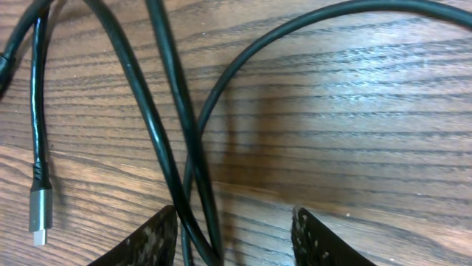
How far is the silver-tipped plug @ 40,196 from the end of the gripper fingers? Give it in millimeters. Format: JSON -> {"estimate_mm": 109}
